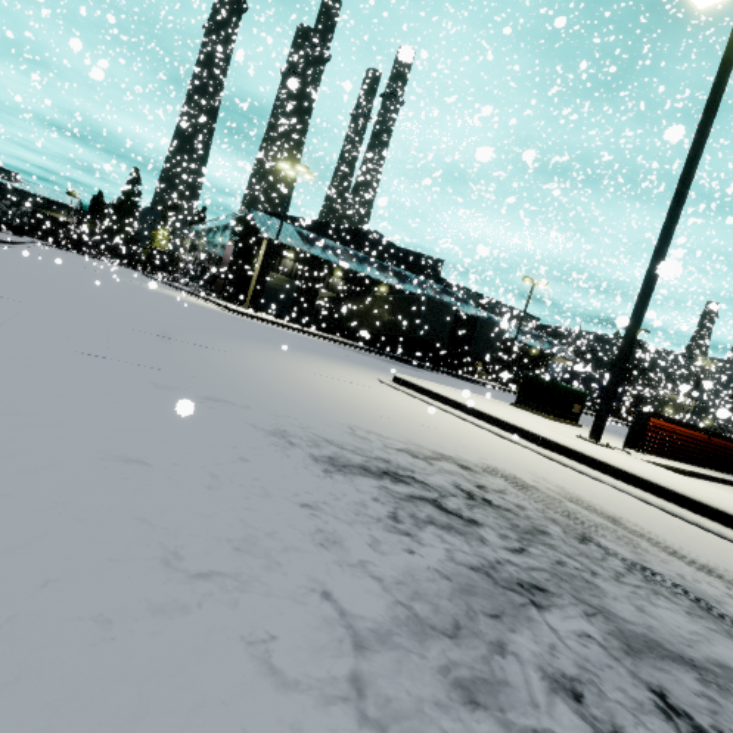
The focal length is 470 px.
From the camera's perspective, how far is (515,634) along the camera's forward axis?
2.03 metres

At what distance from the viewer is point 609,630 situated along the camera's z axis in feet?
7.85

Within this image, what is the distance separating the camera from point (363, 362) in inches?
730

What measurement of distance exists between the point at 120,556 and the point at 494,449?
19.6 ft

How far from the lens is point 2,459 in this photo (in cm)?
202

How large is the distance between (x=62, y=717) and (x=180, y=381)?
396 cm

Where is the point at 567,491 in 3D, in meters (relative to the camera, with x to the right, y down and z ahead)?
(2.23, 1.41, 5.48)

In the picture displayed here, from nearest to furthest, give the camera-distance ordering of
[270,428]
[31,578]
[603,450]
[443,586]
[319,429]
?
[31,578]
[443,586]
[270,428]
[319,429]
[603,450]

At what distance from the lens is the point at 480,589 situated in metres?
2.32

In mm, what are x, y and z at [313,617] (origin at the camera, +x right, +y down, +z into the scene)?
(-192, 883, 1660)

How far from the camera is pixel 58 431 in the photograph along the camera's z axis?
252 cm

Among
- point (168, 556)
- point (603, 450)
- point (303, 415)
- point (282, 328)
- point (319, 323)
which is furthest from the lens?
point (319, 323)

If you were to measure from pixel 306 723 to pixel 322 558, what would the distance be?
0.87 metres

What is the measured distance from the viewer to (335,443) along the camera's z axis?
14.0 ft

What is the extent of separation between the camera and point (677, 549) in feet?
14.6

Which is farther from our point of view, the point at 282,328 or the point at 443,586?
the point at 282,328

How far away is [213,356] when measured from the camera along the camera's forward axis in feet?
23.9

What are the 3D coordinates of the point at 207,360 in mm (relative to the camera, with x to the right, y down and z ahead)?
(-2311, -85, 6654)

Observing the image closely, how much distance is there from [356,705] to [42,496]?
1440 mm

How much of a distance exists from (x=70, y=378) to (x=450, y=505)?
10.1ft

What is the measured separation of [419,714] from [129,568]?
1035mm

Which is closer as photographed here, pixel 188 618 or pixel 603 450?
pixel 188 618
